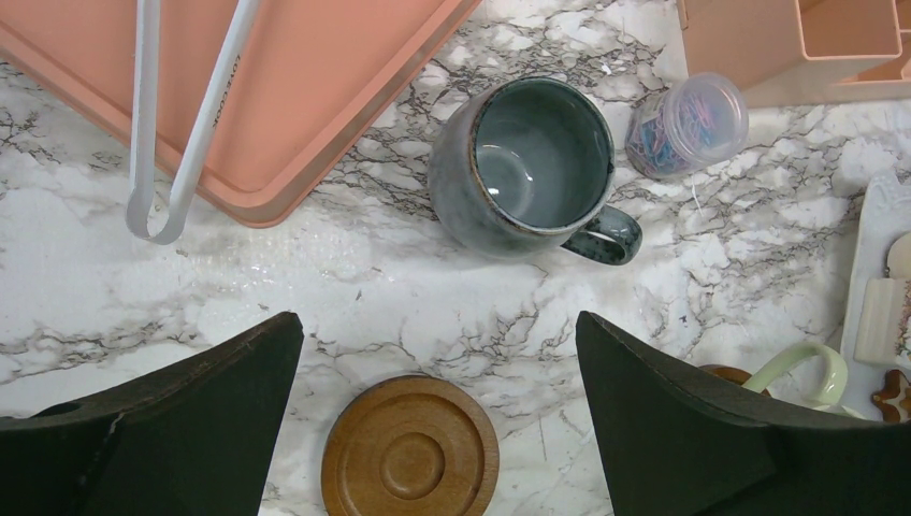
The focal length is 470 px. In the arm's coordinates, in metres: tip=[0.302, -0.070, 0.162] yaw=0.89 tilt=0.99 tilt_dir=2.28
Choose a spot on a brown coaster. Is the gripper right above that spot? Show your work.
Brown coaster: at (413, 448)
Where the gripper would land: (385, 315)
Gap right in the picture ≈ 0.018 m
Gap up in the picture ≈ -0.082 m
Picture right, in the arm's axes = (cos(yaw), sin(yaw)) = (cos(0.89), sin(0.89)) = (0.629, 0.777)
Picture up, in the arm's axes = (-sin(yaw), cos(yaw)) = (-0.777, 0.629)
Move = gap right × picture right + gap up × picture up = 0.018 × (0.629, 0.777) + (-0.082) × (-0.777, 0.629) = (0.075, -0.038) m
Goal = tip + move = (0.302, -0.070) + (0.075, -0.038) = (0.377, -0.108) m
Distance to move = √(0.075² + (-0.038)²) = 0.084 m
Lined up (within 0.02 m)? 0.084 ≥ 0.02, so no
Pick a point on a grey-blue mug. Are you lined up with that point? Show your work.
Grey-blue mug: at (520, 171)
Where the gripper would land: (385, 315)
Gap right in the picture ≈ 0.088 m
Gap up in the picture ≈ 0.095 m
Picture right, in the arm's axes = (cos(yaw), sin(yaw)) = (cos(0.89), sin(0.89)) = (0.629, 0.777)
Picture up, in the arm's axes = (-sin(yaw), cos(yaw)) = (-0.777, 0.629)
Move = gap right × picture right + gap up × picture up = 0.088 × (0.629, 0.777) + 0.095 × (-0.777, 0.629) = (-0.018, 0.128) m
Goal = tip + move = (0.302, -0.070) + (-0.018, 0.128) = (0.284, 0.058) m
Distance to move = √((-0.018)² + 0.128²) = 0.129 m
Lined up (within 0.02 m)? 0.129 ≥ 0.02, so no
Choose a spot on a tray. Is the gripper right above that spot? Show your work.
Tray: at (330, 63)
Where the gripper would land: (385, 315)
Gap right in the picture ≈ -0.036 m
Gap up in the picture ≈ 0.148 m
Picture right, in the arm's axes = (cos(yaw), sin(yaw)) = (cos(0.89), sin(0.89)) = (0.629, 0.777)
Picture up, in the arm's axes = (-sin(yaw), cos(yaw)) = (-0.777, 0.629)
Move = gap right × picture right + gap up × picture up = -0.036 × (0.629, 0.777) + 0.148 × (-0.777, 0.629) = (-0.138, 0.065) m
Goal = tip + move = (0.302, -0.070) + (-0.138, 0.065) = (0.164, -0.005) m
Distance to move = √((-0.138)² + 0.065²) = 0.153 m
Lined up (within 0.02 m)? 0.153 ≥ 0.02, so no
